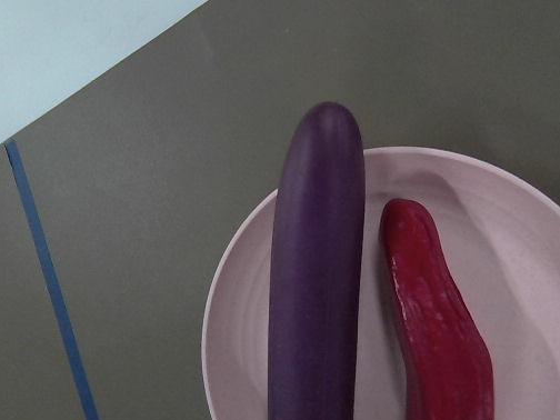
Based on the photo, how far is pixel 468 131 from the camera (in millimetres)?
252

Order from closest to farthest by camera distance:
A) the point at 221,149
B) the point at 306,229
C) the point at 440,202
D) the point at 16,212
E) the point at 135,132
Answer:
the point at 306,229 < the point at 440,202 < the point at 221,149 < the point at 135,132 < the point at 16,212

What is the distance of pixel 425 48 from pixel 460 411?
0.573 feet

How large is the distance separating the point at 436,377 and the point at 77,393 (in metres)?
0.238

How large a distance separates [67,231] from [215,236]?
0.112 metres

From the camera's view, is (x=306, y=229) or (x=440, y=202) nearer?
(x=306, y=229)

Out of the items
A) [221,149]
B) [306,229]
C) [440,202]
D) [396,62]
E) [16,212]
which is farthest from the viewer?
[16,212]

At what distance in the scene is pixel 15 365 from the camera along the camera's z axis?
14.43 inches

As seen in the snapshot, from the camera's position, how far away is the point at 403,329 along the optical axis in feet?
0.774

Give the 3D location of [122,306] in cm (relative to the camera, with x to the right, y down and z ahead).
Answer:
(-9.9, 6.1, 33.2)

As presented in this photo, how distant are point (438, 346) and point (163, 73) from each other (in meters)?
0.224

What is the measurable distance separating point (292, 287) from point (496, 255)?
3.93 inches

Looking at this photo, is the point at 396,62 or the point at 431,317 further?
the point at 396,62

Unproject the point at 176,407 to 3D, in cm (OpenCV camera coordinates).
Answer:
(-6.2, 11.8, 31.5)

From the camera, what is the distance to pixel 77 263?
346 mm

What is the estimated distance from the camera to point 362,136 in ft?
0.895

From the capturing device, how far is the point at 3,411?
36.9 cm

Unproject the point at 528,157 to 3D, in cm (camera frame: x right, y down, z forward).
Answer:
(11.8, -2.5, 24.1)

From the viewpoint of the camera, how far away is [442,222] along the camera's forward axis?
24.7cm

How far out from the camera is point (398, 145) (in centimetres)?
26.5

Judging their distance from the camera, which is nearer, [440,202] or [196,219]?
[440,202]

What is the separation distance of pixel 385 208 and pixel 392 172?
0.019m

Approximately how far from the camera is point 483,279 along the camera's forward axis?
0.243 metres
